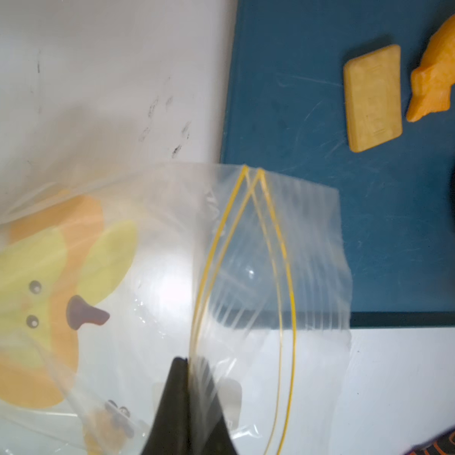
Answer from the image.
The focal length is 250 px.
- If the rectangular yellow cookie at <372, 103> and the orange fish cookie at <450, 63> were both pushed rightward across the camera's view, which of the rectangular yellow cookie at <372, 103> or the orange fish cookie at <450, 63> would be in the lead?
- the orange fish cookie
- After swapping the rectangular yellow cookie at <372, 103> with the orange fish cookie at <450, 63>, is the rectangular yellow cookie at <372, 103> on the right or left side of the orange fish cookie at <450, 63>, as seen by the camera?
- right
